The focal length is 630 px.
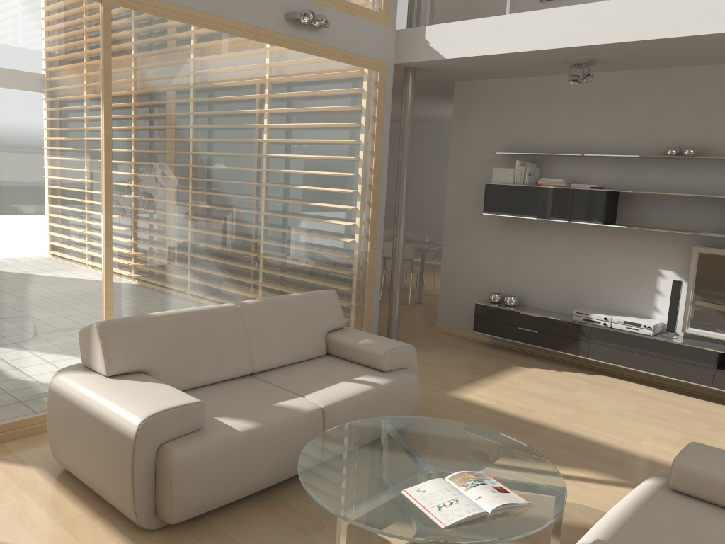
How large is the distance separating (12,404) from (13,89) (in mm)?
1821

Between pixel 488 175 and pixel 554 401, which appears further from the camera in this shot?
pixel 488 175

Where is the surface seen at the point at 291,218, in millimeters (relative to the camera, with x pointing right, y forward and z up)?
(-582, 5140, 438)

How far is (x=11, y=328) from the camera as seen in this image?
12.0 ft

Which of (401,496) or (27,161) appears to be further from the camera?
(27,161)

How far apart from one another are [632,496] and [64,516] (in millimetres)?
2557

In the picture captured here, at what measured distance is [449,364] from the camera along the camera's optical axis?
5.75m

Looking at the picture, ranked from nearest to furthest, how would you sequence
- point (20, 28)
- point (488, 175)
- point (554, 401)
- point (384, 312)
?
point (20, 28) < point (554, 401) < point (488, 175) < point (384, 312)

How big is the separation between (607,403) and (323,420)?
2.63 m

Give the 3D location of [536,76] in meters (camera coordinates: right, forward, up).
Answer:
(1.68, 6.06, 1.88)

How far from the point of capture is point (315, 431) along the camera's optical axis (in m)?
3.37

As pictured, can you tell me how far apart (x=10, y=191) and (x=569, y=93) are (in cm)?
471

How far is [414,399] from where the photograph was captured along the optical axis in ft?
13.3

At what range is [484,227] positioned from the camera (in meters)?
6.57

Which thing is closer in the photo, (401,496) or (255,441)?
(401,496)

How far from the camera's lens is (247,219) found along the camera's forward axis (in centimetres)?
481

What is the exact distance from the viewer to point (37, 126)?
11.9ft

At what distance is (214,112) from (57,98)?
3.54 ft

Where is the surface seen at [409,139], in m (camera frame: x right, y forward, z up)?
(0.45, 6.05, 1.28)

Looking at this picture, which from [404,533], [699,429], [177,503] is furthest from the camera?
[699,429]

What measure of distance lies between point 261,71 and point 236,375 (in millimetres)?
2340

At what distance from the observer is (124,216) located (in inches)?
160

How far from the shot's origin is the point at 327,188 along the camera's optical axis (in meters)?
5.40
